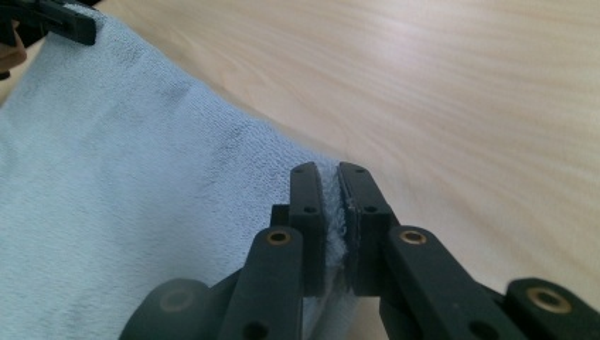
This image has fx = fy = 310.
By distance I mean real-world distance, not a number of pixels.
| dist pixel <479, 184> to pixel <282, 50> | 7.3 inches |
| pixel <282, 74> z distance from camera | 9.6 inches |
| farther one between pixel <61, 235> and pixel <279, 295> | pixel <61, 235> |
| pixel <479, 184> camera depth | 6.0 inches |
